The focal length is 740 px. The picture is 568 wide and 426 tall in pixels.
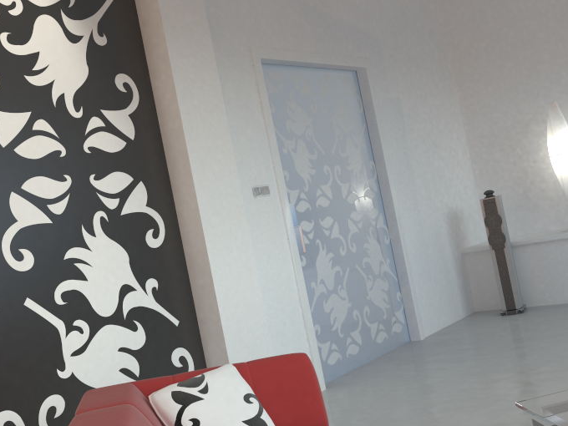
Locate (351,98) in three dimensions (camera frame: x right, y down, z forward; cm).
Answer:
(59, -100, 649)

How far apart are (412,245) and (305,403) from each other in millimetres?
3861

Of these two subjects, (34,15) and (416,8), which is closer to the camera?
(34,15)

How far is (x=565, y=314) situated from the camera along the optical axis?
632cm

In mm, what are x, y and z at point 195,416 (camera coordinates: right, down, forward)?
(-325, 746, 2741)

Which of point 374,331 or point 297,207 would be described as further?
point 374,331

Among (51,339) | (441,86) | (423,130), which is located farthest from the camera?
(441,86)

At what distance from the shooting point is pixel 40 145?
397 cm

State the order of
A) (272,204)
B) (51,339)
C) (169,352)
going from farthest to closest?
(272,204) > (169,352) > (51,339)

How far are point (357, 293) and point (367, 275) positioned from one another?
8.7 inches

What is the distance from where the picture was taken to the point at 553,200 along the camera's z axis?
7.41 meters

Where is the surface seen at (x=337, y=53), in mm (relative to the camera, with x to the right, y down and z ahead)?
(460, -1363, 6283)

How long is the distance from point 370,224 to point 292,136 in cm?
116

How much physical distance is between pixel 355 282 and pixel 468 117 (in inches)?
110

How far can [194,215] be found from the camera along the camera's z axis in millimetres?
4515

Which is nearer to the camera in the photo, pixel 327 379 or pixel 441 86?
pixel 327 379

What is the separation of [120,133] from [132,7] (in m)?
0.84

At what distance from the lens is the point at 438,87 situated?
300 inches

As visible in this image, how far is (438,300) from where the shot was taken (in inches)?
271

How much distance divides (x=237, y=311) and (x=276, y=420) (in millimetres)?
1644

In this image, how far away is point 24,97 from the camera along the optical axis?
12.9ft

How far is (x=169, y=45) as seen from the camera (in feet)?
14.8

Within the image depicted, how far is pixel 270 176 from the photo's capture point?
534 centimetres
